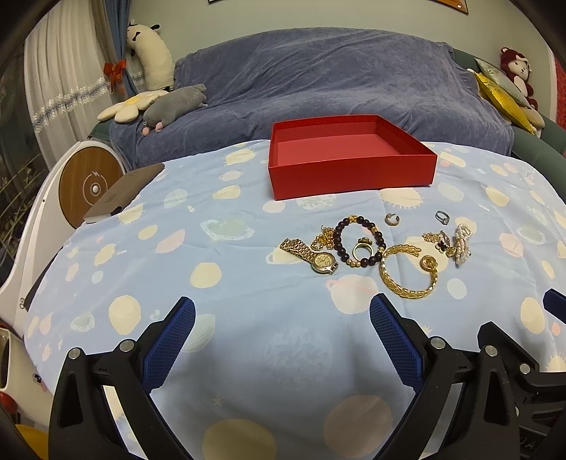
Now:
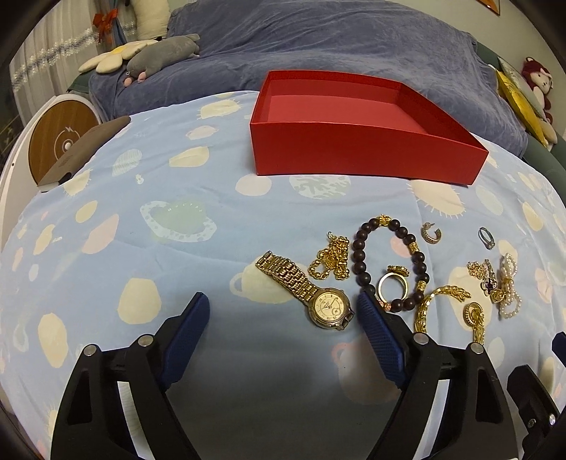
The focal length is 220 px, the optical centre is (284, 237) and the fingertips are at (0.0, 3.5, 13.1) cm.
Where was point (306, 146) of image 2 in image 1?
[304, 178]
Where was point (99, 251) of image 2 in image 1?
[171, 250]
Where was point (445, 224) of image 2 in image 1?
[404, 213]
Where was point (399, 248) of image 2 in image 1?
[366, 230]
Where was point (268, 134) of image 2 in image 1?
[281, 174]
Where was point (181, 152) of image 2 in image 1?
[219, 189]
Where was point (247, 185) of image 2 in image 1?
[270, 207]
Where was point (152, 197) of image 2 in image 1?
[207, 218]
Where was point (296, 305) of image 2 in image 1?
[304, 263]
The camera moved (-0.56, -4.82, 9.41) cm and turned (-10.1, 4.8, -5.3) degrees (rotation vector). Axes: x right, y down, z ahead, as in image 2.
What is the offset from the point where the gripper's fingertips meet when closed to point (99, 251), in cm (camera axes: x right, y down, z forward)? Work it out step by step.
In image 1: (171, 250)
Lens distortion: too large to triangulate
Depth by eye: about 13.6 cm
Right of the camera: about -15.6 cm
Down from the camera: about 1.1 cm
Offset = (right, down, depth) - fingertips = (-15.6, 1.1, 13.6) - (0.0, 3.5, 13.1) = (-15.6, -2.4, 0.5) cm
Between the fingers? no
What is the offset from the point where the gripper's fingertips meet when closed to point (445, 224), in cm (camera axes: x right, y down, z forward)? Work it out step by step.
In image 1: (404, 213)
Lens distortion: too large to triangulate
Depth by eye: about 14.9 cm
Right of the camera: about 13.6 cm
Down from the camera: about -1.1 cm
Offset = (right, down, depth) - fingertips = (13.6, -1.1, 14.9) - (0.0, 3.5, 13.1) = (13.6, -4.6, 1.8) cm
Between the fingers? no
